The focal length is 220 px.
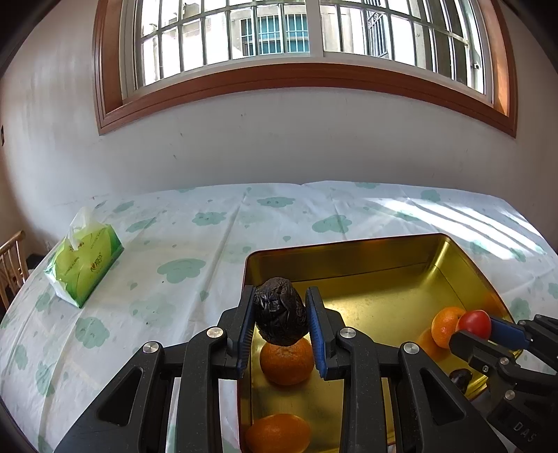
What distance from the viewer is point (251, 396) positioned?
0.428 ft

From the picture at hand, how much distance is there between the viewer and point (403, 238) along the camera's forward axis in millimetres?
204

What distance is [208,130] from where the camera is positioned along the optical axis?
51.6cm

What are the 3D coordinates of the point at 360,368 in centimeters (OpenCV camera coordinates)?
(2.7, 4.4, 5.9)

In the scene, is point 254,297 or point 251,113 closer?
point 254,297

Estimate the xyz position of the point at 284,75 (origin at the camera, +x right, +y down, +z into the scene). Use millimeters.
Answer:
(10, -391, 417)

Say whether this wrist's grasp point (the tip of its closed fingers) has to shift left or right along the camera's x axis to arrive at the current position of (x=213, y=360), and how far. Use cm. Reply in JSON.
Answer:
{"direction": "left", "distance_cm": 2.4}

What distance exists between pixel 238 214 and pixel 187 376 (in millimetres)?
321

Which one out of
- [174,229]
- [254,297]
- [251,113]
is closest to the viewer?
[254,297]

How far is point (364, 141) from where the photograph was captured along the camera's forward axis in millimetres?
498

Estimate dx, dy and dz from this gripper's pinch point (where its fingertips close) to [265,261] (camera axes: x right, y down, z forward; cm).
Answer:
(-1.4, -1.1, 7.3)

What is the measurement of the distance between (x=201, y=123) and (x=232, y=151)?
0.411 ft

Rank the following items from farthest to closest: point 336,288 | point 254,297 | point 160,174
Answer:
point 160,174
point 336,288
point 254,297

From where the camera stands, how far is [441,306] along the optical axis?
0.583 feet

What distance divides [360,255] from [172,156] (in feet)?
1.977

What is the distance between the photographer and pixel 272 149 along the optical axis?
537mm

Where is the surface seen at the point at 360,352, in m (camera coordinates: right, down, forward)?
(0.029, 0.042, 0.066)

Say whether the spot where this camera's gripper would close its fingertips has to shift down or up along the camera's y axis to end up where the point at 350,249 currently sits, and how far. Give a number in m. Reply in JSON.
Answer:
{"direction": "up", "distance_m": 0.022}

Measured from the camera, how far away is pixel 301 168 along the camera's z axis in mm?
560

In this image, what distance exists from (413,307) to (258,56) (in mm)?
736

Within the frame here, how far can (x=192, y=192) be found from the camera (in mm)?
452

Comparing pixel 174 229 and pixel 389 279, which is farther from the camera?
pixel 174 229

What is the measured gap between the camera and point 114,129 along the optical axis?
0.504 metres

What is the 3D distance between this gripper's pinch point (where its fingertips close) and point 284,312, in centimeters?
3.2

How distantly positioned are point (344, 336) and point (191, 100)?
0.620 meters

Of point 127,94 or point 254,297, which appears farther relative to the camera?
point 127,94
